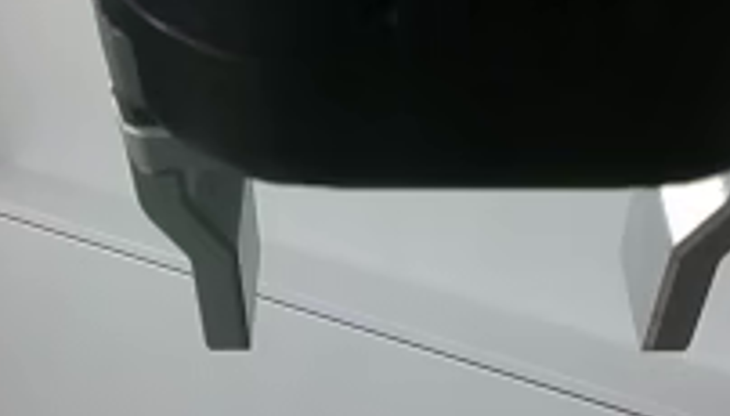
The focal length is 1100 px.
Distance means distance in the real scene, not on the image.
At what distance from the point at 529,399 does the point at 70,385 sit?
724 mm

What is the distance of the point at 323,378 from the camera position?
4.925 feet

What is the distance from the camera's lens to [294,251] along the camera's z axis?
1.766 meters

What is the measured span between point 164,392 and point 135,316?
120 mm

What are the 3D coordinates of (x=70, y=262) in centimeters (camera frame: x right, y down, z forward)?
(-44.4, 8.2, 165.4)

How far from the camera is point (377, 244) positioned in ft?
5.646

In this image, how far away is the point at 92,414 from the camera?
1.668 m

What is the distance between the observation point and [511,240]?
64.19 inches

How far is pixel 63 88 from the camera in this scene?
1937 millimetres

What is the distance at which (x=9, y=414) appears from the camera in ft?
5.698

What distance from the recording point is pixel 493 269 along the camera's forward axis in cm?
164.8

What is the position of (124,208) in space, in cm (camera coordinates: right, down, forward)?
(-40.0, 0.0, 182.9)

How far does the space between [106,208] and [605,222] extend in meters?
0.804

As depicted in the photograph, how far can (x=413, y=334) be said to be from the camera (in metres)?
1.455

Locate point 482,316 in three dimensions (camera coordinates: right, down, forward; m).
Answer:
(0.172, 0.158, 1.595)
